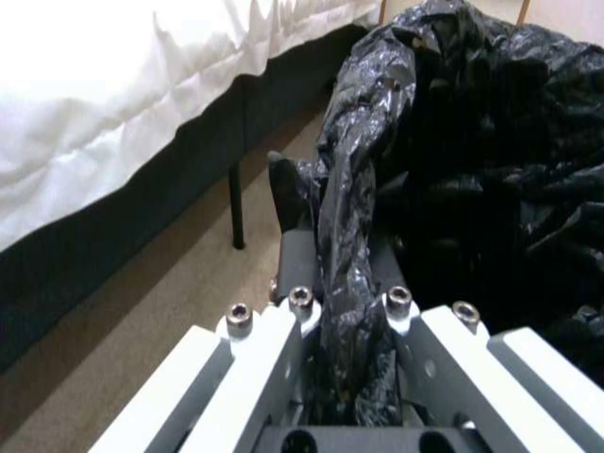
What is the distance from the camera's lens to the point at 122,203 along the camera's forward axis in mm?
366

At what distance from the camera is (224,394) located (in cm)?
7.3

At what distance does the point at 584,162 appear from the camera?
15.9 centimetres

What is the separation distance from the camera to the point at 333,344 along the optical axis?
92mm

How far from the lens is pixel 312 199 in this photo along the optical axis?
127 millimetres

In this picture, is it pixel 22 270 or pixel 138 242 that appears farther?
pixel 138 242

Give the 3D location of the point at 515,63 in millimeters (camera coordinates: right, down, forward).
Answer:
(105, -59, 149)

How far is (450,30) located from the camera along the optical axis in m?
0.14

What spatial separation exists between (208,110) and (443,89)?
388 millimetres

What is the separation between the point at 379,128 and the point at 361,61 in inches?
1.29

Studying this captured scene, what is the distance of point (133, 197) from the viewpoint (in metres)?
0.38

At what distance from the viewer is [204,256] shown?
0.69m

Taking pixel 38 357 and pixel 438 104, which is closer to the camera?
pixel 438 104

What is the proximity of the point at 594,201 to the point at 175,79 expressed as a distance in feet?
1.15

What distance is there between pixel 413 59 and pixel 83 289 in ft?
1.27

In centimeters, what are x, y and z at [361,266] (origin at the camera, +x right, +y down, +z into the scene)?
(1.9, 1.0, 9.9)

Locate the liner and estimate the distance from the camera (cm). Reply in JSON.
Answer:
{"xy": [353, 252], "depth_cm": 10.0}
